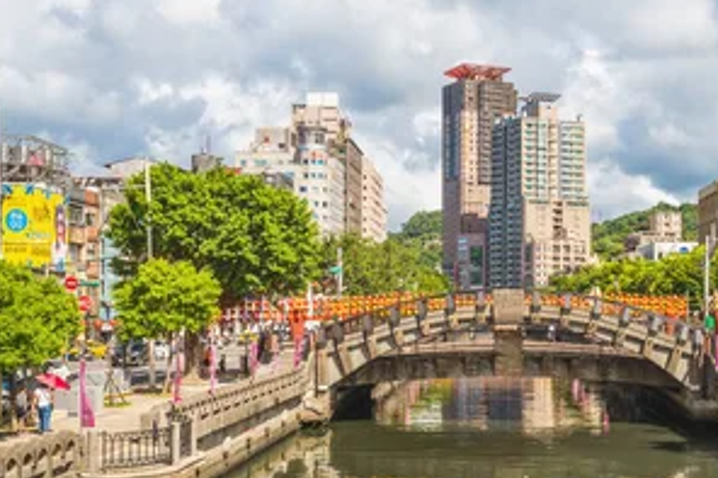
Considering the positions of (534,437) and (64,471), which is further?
(534,437)

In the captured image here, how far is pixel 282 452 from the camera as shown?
63.6 m

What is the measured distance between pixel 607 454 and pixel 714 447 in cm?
635

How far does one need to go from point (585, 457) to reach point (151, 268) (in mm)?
25508

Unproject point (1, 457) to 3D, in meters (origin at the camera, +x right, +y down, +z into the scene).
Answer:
(-8.34, 5.13, 29.62)

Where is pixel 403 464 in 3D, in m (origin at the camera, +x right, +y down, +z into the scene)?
(2.25, 11.25, 60.86)

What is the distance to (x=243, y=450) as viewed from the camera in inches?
2206

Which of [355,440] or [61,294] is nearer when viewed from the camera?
[61,294]

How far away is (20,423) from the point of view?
48.0 metres

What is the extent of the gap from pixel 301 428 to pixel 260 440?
1251 centimetres

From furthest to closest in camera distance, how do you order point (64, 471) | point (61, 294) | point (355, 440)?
point (355, 440) > point (61, 294) > point (64, 471)

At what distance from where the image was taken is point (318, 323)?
245 feet

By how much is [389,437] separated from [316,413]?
14.9 feet

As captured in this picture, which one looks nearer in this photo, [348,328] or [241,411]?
[241,411]

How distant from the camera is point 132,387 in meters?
72.5

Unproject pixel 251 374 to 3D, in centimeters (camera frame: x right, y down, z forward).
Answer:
(-620, 790, 7185)

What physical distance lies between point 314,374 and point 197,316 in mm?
8579

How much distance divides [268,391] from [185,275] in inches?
424

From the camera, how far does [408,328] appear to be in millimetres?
73119

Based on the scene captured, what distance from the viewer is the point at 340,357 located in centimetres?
7327

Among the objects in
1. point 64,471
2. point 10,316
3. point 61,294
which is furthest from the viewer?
point 61,294

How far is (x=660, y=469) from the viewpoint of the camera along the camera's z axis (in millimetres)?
57697

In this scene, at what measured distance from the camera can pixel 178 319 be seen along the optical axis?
67.3 metres
